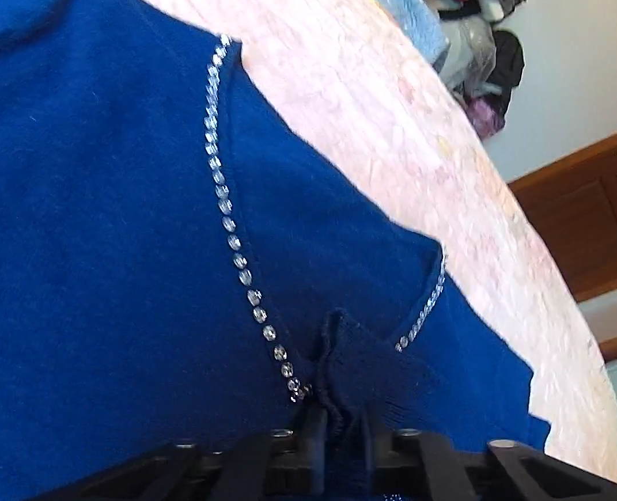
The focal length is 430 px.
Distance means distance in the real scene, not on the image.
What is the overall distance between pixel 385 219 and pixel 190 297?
5.46 inches

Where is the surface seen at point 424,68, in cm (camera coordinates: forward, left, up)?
(46.4, -13.0, 21.8)

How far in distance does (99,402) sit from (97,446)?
12 millimetres

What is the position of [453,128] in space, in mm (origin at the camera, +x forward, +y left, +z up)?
(447, -157, 139)

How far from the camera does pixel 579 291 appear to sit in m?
2.299

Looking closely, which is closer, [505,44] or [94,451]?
[94,451]

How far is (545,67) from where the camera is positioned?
5.839 ft

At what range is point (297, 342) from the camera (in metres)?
0.160

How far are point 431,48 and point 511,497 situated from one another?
730 millimetres

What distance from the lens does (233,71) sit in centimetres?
19.2

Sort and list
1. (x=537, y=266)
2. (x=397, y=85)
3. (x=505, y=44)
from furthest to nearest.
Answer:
(x=505, y=44)
(x=537, y=266)
(x=397, y=85)

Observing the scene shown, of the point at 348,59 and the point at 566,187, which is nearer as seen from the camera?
the point at 348,59

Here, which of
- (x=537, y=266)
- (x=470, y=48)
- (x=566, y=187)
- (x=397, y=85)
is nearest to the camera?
(x=397, y=85)

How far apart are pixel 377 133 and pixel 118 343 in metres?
0.230

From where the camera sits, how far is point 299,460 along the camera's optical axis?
92 mm

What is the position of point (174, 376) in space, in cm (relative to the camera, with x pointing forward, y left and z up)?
(12.2, 4.1, -3.7)

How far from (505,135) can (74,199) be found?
7.615 ft

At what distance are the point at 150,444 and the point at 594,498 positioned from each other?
4.36 inches

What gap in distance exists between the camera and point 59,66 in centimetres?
12.5

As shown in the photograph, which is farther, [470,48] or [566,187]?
[566,187]

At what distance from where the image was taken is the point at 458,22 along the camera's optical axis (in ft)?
4.793

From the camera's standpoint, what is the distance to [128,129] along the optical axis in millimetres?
137

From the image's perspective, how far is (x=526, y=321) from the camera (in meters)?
0.386
